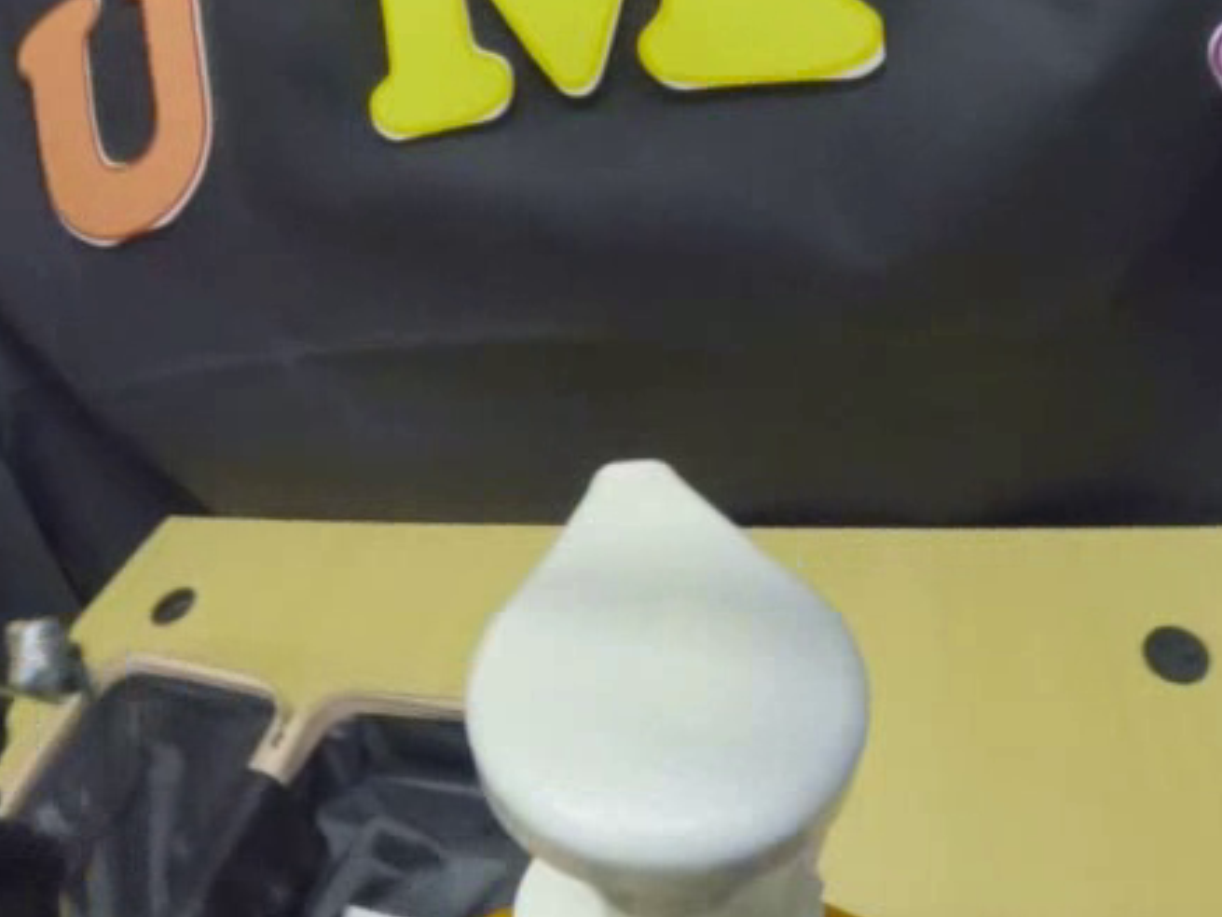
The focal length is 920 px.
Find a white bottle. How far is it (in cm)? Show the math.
Location: (669, 700)
Opposite edges: (479, 768), (822, 835)
Span in pixels = sqrt((822 - 479)^2 + (835 - 768)^2) = 349 px
Real span: about 3.0 cm
Depth = focal length * real span / span in pixels = 920 * 3.0 / 349 = 7.9 cm
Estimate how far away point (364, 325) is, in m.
0.701
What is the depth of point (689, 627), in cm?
8.5
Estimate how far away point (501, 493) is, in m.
0.804
